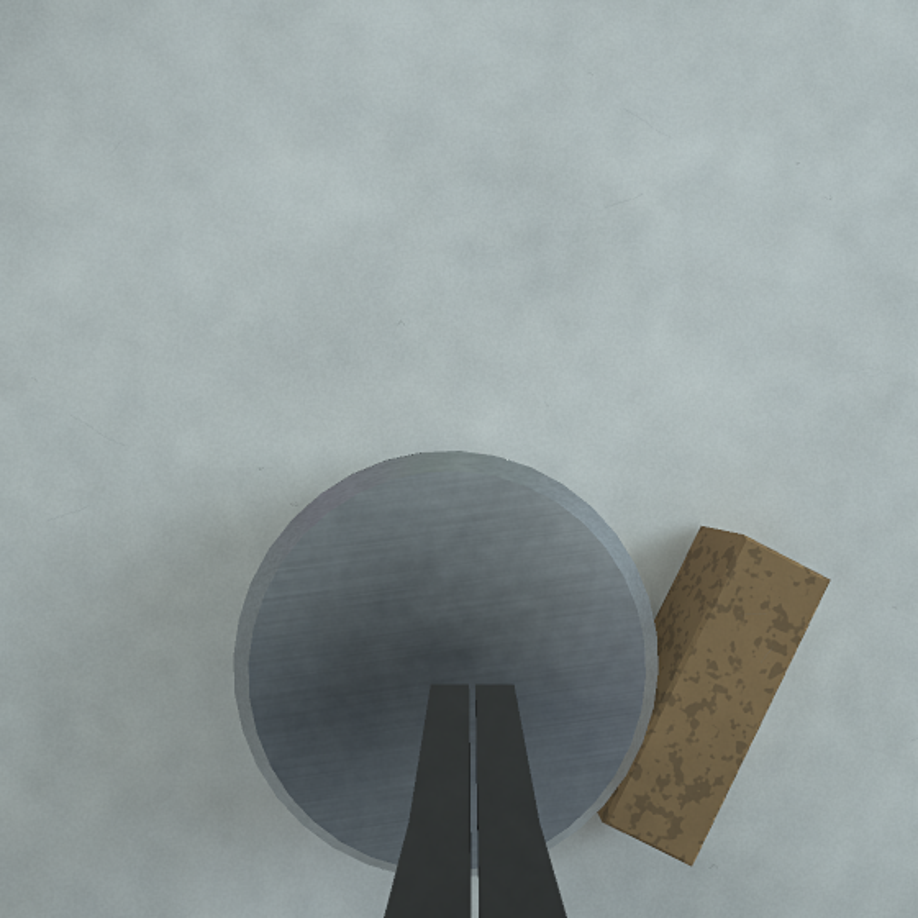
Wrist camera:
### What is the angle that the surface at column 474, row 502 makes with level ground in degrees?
about 0°

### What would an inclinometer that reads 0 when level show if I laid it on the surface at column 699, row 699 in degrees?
about 0°

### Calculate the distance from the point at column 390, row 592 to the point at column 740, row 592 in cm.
about 7.6 cm

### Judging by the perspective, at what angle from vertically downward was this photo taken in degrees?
about 3°

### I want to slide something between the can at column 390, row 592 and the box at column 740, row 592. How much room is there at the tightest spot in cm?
about 0.4 cm

